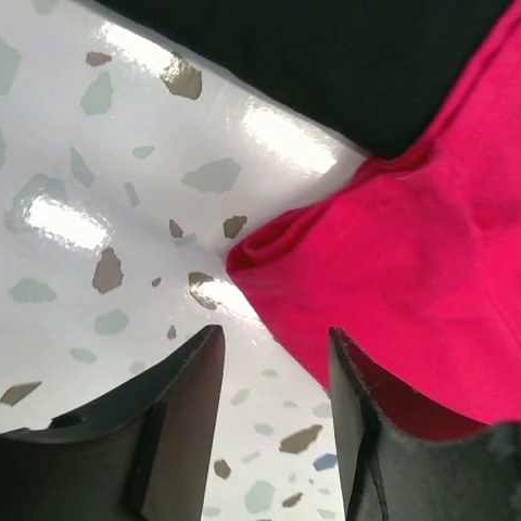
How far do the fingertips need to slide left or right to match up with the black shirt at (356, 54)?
right: 1.3 in
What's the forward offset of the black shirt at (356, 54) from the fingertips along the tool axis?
3.5 in
